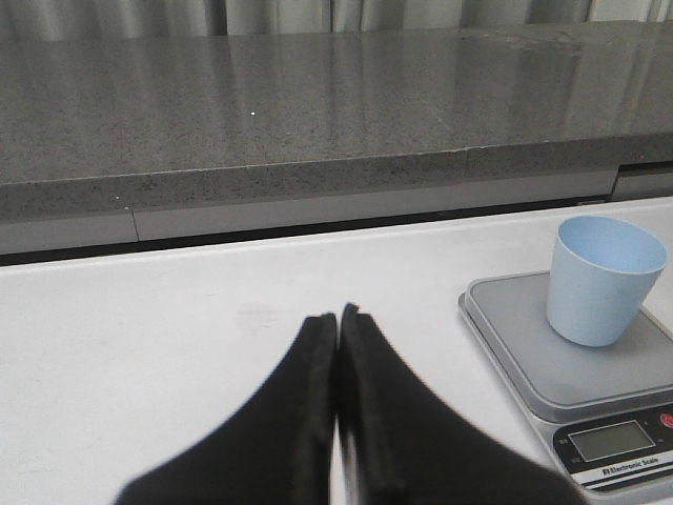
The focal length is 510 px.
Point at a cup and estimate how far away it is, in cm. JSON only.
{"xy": [596, 267], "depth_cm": 35.8}
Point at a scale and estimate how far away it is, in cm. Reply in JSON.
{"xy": [596, 404], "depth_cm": 36.5}
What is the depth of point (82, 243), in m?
0.57
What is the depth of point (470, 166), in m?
0.60
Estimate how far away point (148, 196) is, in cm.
54.1
